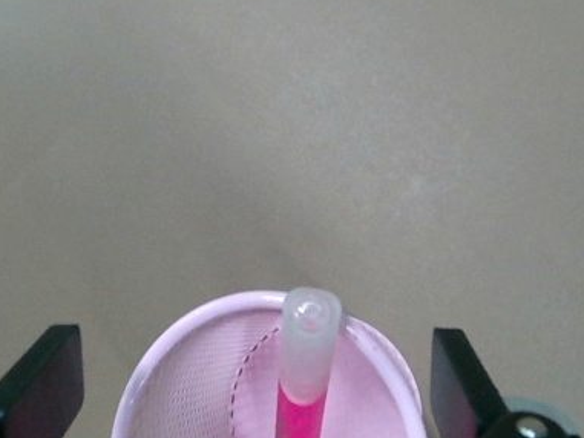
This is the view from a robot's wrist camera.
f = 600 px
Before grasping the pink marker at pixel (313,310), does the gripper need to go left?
No.

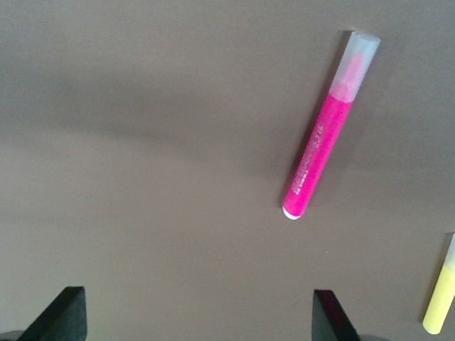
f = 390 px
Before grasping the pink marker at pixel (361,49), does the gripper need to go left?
No.

